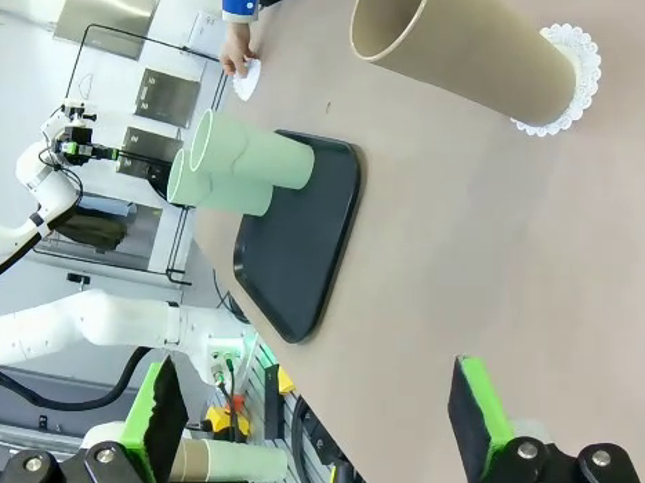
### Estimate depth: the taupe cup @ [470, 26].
Close to 10.6 inches.

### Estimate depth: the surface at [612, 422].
Close to 10.3 inches.

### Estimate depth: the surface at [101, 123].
Close to 154.1 inches.

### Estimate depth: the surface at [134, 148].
Close to 161.2 inches.

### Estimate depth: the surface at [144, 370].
Close to 174.9 inches.

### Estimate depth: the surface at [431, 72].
Close to 11.7 inches.

